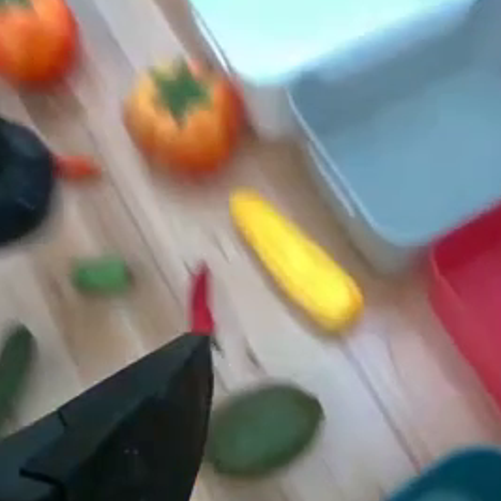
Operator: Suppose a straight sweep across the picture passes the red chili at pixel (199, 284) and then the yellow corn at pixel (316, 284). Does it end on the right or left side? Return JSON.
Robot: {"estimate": "right"}
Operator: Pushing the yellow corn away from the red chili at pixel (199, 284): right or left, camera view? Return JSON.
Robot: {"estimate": "right"}
